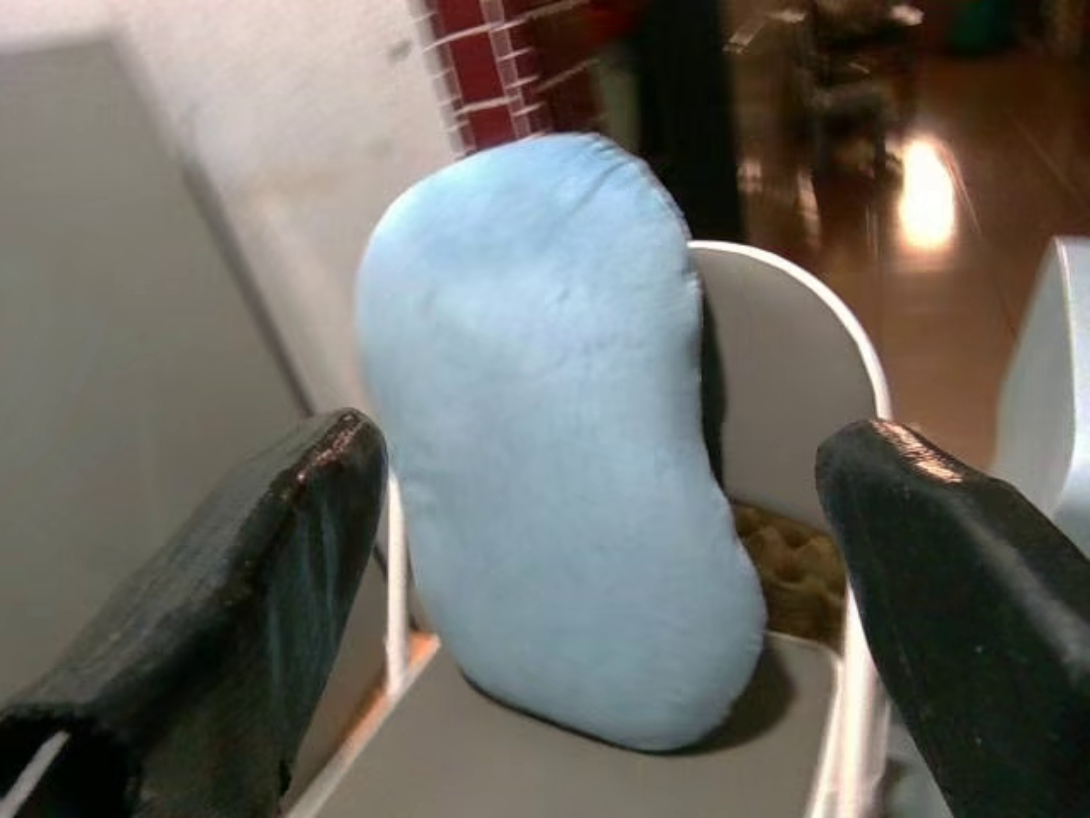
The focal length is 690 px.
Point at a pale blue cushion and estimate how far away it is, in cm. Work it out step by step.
Position in the image: (556, 426)
Endpoints: (495, 149), (615, 742)
Size in pixels = √((615 - 495)² + (742 - 149)²) = 605 px
True size ≈ 45.5 cm
Depth = focal length · true size / size in pixels = 690 · 45.5 / 605 = 51.9 cm
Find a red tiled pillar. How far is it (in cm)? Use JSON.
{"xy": [503, 60], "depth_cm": 51.7}
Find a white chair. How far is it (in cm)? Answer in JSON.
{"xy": [792, 367], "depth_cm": 47.3}
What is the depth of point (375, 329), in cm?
56.5
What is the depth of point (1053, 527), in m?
0.070
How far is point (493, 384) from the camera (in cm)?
50.2
